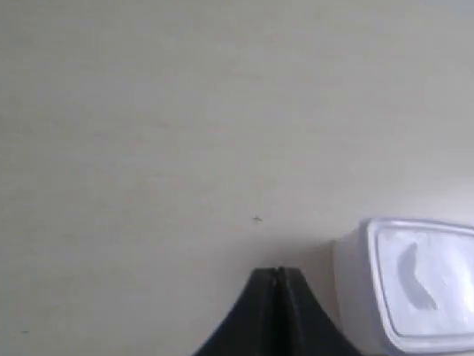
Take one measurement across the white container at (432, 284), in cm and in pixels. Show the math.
Physical size ≈ 12.4 cm
Edges: (417, 219), (428, 355)
Apparent size = √((428 - 417)² + (355 - 219)²) = 136 px
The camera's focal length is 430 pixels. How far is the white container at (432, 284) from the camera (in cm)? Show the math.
Depth = focal length × physical size / apparent size = 430 × 12.4 / 136 = 39.2 cm
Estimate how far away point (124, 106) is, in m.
0.422
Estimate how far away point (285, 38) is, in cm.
57.9
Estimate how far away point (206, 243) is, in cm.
40.1
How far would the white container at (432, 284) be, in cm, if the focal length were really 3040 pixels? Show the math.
Depth = focal length × physical size / apparent size = 3040 × 12.4 / 136 = 277.2 cm
